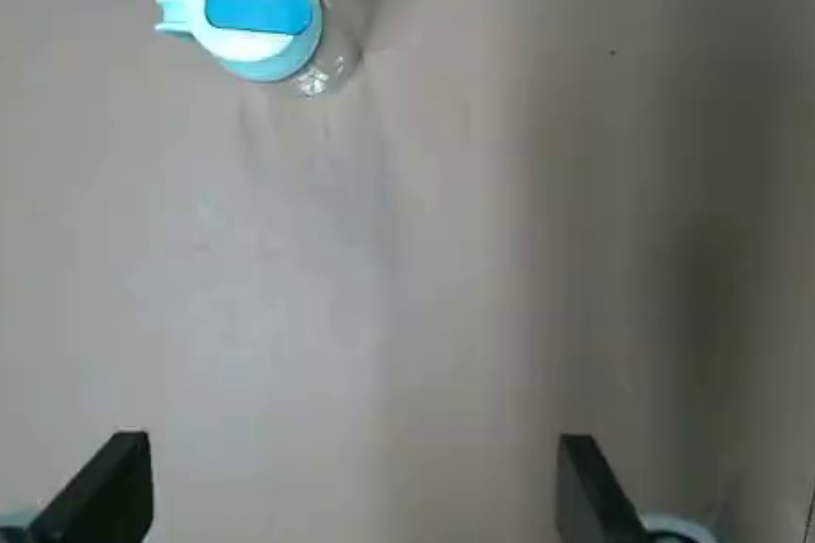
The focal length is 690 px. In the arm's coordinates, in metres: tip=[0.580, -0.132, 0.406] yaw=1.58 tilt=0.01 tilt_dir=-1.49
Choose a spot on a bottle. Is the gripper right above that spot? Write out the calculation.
Bottle: pixel (253, 9)
Spot straight below the gripper: (399, 221)
Error right in the picture ≈ -0.069 m
Error up in the picture ≈ 0.134 m
Picture right, in the arm's axes = (cos(yaw), sin(yaw)) = (cos(1.58), sin(1.58)) = (-0.009, 1.000)
Picture up, in the arm's axes = (-sin(yaw), cos(yaw)) = (-1.000, -0.009)
Move = error right × picture right + error up × picture up = -0.069 × (-0.009, 1.000) + 0.134 × (-1.000, -0.009) = (-0.133, -0.070) m
Goal = tip + move = (0.580, -0.132) + (-0.133, -0.070) = (0.447, -0.202) m
Length of the move = √((-0.133)² + (-0.070)²) = 0.150 m
Lined up (within 0.02 m)? 0.150 ≥ 0.02, so no
